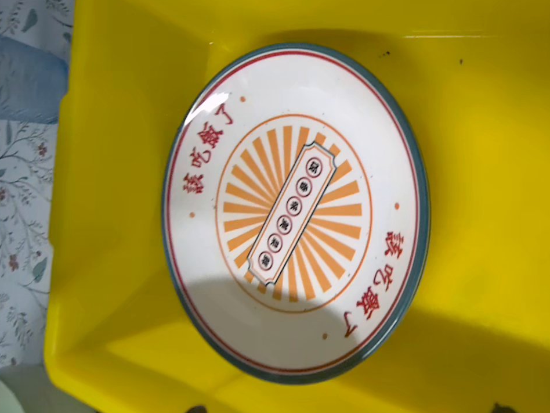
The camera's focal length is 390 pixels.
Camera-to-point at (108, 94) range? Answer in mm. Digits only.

273

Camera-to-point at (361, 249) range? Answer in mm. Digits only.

234

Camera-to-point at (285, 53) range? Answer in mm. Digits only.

248

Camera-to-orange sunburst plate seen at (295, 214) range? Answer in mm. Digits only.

263

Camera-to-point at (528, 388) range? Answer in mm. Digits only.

190

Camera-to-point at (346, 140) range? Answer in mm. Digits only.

240

